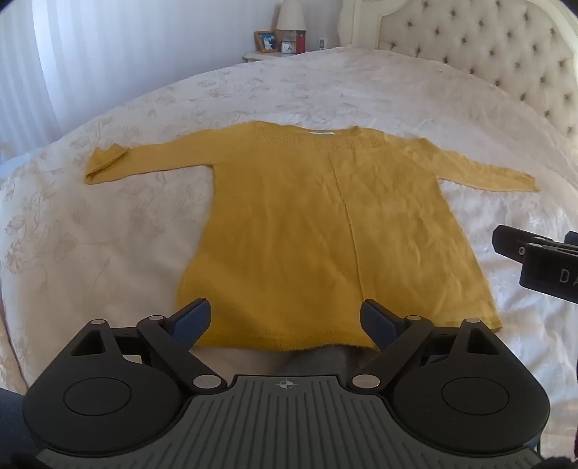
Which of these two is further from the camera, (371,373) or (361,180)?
(361,180)

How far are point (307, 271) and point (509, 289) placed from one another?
1.001 ft

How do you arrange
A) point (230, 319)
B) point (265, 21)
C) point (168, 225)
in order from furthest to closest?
point (265, 21) → point (168, 225) → point (230, 319)

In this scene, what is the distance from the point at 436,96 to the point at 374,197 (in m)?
0.781

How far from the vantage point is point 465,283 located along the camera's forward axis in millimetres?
289

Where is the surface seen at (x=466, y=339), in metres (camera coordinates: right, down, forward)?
(0.061, 0.033, 0.071)

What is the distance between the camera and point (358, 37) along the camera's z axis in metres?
1.217

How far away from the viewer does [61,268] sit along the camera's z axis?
0.291 m

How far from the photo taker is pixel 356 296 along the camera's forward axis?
288mm

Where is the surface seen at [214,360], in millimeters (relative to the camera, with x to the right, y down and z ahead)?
(-71, 117, 240)

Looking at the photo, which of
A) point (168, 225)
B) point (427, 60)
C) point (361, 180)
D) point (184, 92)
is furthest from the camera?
point (427, 60)

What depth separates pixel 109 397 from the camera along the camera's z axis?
4.7 centimetres

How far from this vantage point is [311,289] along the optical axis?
0.963 ft

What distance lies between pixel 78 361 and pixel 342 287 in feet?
0.888

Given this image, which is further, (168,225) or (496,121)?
(496,121)

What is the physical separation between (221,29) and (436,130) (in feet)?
4.700

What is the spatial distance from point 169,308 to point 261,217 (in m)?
0.168

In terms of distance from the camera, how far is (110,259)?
0.310 m

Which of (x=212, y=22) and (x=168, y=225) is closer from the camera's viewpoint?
(x=168, y=225)

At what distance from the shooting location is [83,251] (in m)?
0.314

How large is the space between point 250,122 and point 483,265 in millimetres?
528

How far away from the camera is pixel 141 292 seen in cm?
28.6

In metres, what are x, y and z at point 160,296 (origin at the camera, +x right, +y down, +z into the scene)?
(-0.145, 0.064, 0.283)
